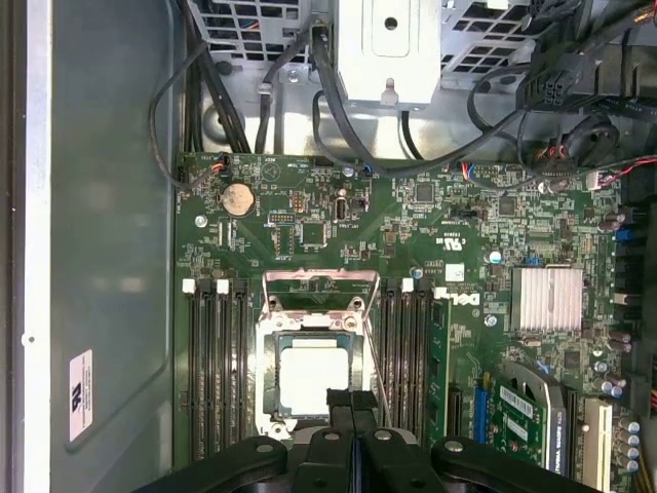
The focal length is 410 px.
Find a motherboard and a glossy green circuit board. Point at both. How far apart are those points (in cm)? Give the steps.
Motherboard: at (470, 303), depth ≈ 28.0 cm
Glossy green circuit board: at (432, 228), depth ≈ 27.7 cm
Gap in the image plane ≈ 5.8 cm
Depth gap = 28.0 − 27.7 = 0.3 cm
Distance = √(gap in the image plane² + depth gap²) = √(5.8² + 0.3²) = 5.8 cm
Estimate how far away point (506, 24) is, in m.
0.22
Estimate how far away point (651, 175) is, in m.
0.27
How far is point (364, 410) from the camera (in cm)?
13.7
